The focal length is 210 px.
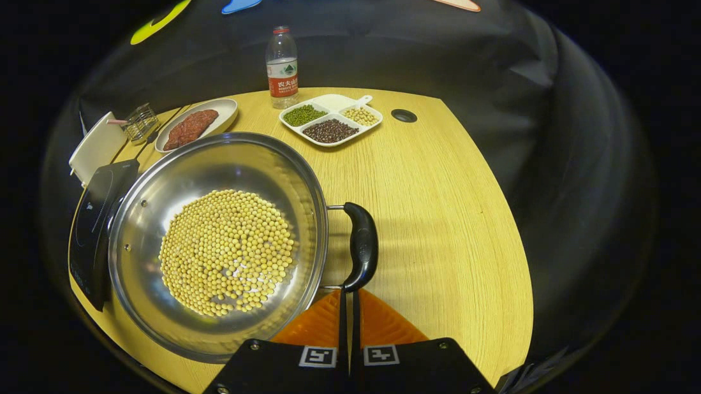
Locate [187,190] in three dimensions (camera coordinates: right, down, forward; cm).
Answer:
(-21.7, -1.3, 21.0)

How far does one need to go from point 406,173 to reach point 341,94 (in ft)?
1.028

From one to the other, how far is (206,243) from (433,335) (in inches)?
10.54

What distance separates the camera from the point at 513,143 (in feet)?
1.490

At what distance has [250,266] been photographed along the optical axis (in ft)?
0.577

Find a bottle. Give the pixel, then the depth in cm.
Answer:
(282, 69), 30.6 cm

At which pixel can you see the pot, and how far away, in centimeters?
(217, 248), 18.2 centimeters

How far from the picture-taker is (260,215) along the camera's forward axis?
21.0cm

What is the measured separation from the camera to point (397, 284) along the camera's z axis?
183 millimetres

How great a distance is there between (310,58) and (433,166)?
0.417m

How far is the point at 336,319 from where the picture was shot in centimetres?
9.4

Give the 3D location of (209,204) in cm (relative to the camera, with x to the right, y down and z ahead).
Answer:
(-17.7, 0.8, 21.3)

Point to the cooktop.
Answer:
[93,222]

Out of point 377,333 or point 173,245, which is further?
point 173,245

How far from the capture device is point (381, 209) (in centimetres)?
24.0

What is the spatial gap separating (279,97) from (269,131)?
4.00 inches

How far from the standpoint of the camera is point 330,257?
19.8 cm

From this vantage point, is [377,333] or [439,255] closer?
[377,333]

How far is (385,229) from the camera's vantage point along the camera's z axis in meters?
0.224

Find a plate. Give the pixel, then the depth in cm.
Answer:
[220,106], 38.0 cm

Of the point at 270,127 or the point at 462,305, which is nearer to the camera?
the point at 462,305
